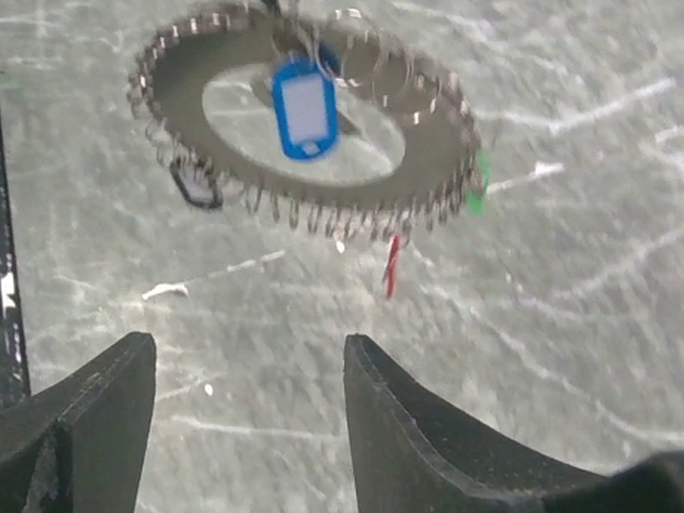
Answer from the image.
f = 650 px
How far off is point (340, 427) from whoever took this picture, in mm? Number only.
440
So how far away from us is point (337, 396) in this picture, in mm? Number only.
448
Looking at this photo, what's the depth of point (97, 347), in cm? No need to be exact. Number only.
47
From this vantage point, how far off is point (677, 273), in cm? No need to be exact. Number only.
47
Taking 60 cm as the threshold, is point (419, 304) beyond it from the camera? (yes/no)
no
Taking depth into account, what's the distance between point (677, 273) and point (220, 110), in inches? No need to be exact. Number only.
14
